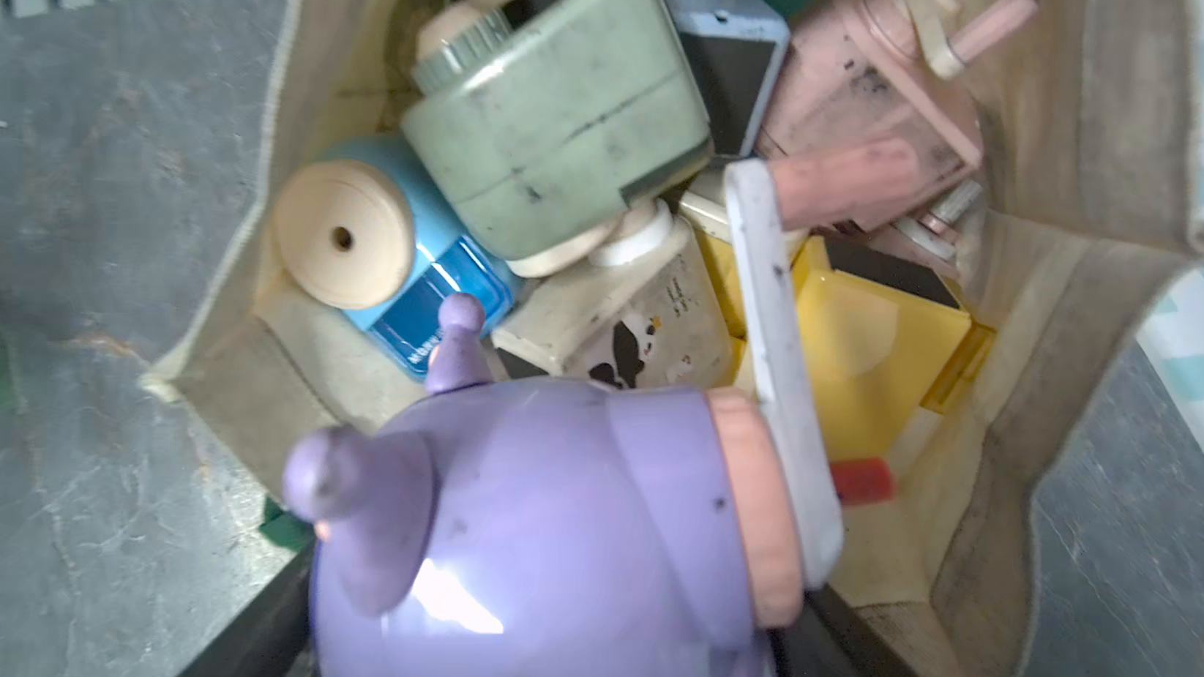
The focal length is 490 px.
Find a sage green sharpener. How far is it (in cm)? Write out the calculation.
Pixel: (555, 127)
Opposite edges: (438, 184), (667, 14)
Apparent size = √((667 − 438)² + (184 − 14)²) = 285 px
True size ≈ 7.8 cm
Depth = focal length × true size / apparent size = 490 × 7.8 / 285 = 13.4 cm
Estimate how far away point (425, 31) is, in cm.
14.5
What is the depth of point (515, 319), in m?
0.18
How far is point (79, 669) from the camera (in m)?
0.24
